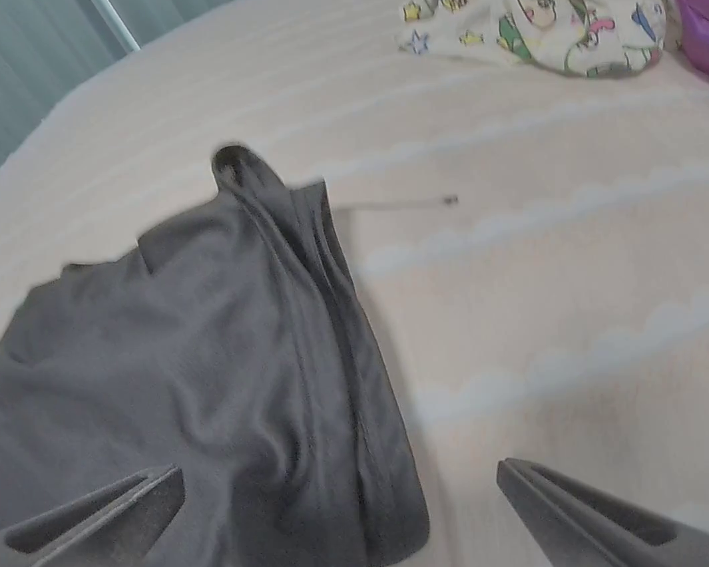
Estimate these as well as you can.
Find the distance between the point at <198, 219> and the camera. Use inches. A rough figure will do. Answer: It's about 7 in away.
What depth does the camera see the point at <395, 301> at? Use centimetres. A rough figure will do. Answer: 16 cm, roughly.
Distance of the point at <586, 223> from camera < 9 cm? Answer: no
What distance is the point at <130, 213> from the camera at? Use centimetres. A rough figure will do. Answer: That's 28 cm.
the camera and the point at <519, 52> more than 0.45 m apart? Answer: no
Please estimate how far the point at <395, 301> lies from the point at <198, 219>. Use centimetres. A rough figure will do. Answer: 11 cm or so.
